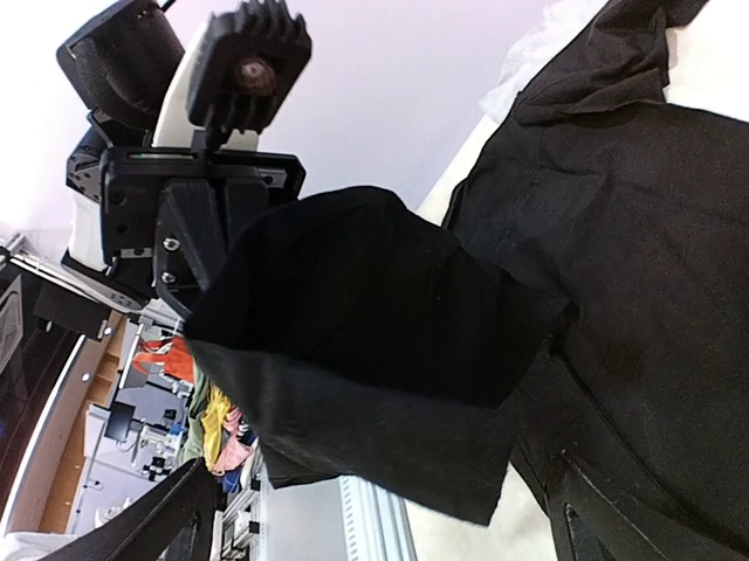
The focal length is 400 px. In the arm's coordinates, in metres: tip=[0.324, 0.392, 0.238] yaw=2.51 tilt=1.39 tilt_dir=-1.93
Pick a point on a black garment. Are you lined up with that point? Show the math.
Black garment: at (606, 193)
Spot straight below the gripper: (672, 497)
Offset right in the image ~ 0.066 m, ignoring height (the point only appears left of the landing spot because of the viewpoint)
Offset up in the image ~ 0.255 m
Image right, in the arm's axes = (cos(yaw), sin(yaw)) = (cos(2.51), sin(2.51)) = (-0.807, 0.590)
Image up, in the arm's axes = (-sin(yaw), cos(yaw)) = (-0.590, -0.807)
Move = offset right * image right + offset up * image up = 0.066 * (-0.807, 0.590) + 0.255 * (-0.590, -0.807) = (-0.204, -0.167) m
Target = tip + move = (0.324, 0.392) + (-0.204, -0.167) = (0.120, 0.225) m
Distance to move = sqrt((-0.204)**2 + (-0.167)**2) = 0.264 m
Lined up (within 0.02 m)? 0.264 >= 0.02, so no
